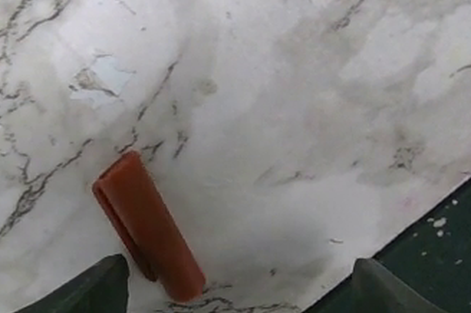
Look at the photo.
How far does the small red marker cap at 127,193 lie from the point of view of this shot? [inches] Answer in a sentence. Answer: In this image, the depth of the small red marker cap at 127,193 is roughly 5.6 in.
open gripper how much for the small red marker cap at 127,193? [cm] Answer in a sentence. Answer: For the small red marker cap at 127,193, the width is 1.4 cm.
